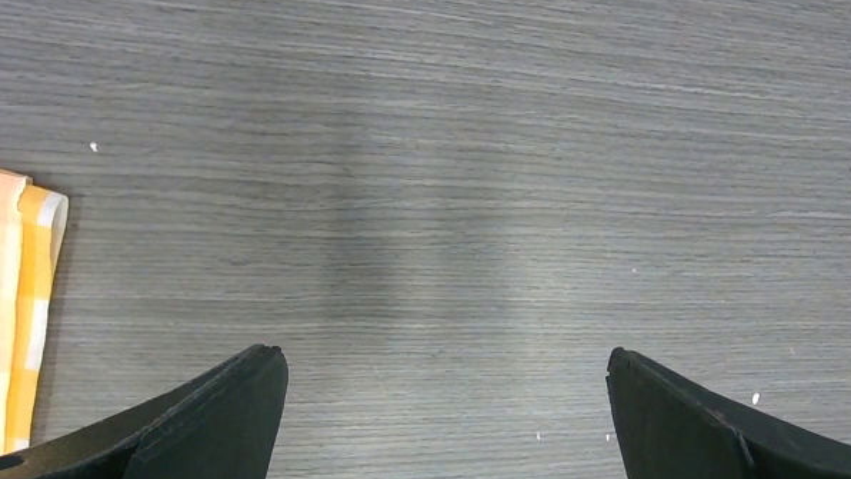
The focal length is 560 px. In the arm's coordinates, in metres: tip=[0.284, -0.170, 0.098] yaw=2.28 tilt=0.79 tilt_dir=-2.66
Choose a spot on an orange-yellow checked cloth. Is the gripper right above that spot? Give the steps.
Orange-yellow checked cloth: at (33, 210)
Spot straight below the gripper: (401, 314)
Error right in the picture ~ -0.126 m
Error up in the picture ~ 0.041 m
Picture right, in the arm's axes = (cos(yaw), sin(yaw)) = (cos(2.28), sin(2.28)) = (-0.651, 0.759)
Picture up, in the arm's axes = (-sin(yaw), cos(yaw)) = (-0.759, -0.651)
Move = error right * picture right + error up * picture up = -0.126 * (-0.651, 0.759) + 0.041 * (-0.759, -0.651) = (0.051, -0.122) m
Goal = tip + move = (0.284, -0.170) + (0.051, -0.122) = (0.335, -0.292) m
Distance to move = sqrt(0.051**2 + (-0.122)**2) = 0.132 m
Lined up (within 0.02 m)? 0.132 >= 0.02, so no
